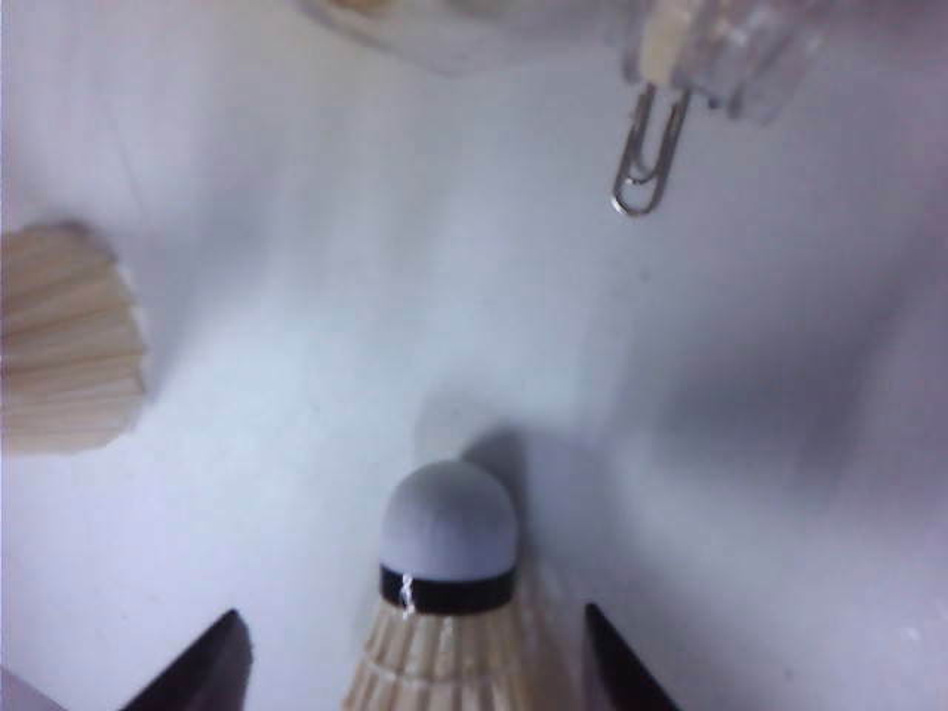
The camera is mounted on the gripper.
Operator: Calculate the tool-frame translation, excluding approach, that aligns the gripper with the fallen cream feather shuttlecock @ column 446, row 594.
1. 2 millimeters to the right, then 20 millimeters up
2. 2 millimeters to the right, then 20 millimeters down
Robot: 2.
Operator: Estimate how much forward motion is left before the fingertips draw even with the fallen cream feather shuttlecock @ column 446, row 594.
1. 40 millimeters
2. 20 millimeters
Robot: 2.
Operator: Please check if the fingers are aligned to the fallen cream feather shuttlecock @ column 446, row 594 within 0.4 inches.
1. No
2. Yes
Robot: 1.
